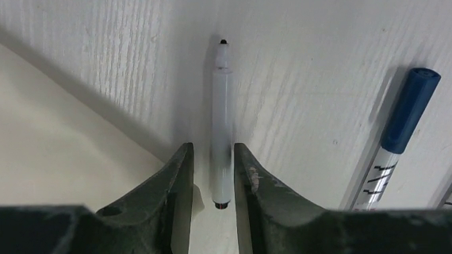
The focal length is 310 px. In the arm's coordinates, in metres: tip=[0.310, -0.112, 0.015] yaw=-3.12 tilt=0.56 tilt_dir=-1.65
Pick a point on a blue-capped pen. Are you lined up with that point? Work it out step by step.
Blue-capped pen: pixel (421, 82)
Spot straight below the gripper: (212, 149)
Offset right in the picture ≈ 0.093 m
Offset up in the picture ≈ 0.033 m
Picture right, in the arm's axes = (cos(yaw), sin(yaw)) = (cos(-3.12), sin(-3.12)) = (-1.000, -0.022)
Picture up, in the arm's axes = (-sin(yaw), cos(yaw)) = (0.022, -1.000)
Move = offset right × picture right + offset up × picture up = 0.093 × (-1.000, -0.022) + 0.033 × (0.022, -1.000) = (-0.092, -0.035) m
New position = tip + move = (0.310, -0.112) + (-0.092, -0.035) = (0.218, -0.147) m
Distance to move = √((-0.092)² + (-0.035)²) = 0.098 m
Lined up (within 0.02 m)? 0.098 ≥ 0.02, so no
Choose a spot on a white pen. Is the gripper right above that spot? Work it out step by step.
White pen: pixel (222, 166)
Spot straight below the gripper: (212, 149)
Offset right in the picture ≈ 0.005 m
Offset up in the picture ≈ -0.010 m
Picture right, in the arm's axes = (cos(yaw), sin(yaw)) = (cos(-3.12), sin(-3.12)) = (-1.000, -0.022)
Picture up, in the arm's axes = (-sin(yaw), cos(yaw)) = (0.022, -1.000)
Move = offset right × picture right + offset up × picture up = 0.005 × (-1.000, -0.022) + (-0.010) × (0.022, -1.000) = (-0.005, 0.010) m
New position = tip + move = (0.310, -0.112) + (-0.005, 0.010) = (0.305, -0.102) m
Distance to move = √((-0.005)² + 0.010²) = 0.011 m
Lined up (within 0.02 m)? 0.011 < 0.02, so yes
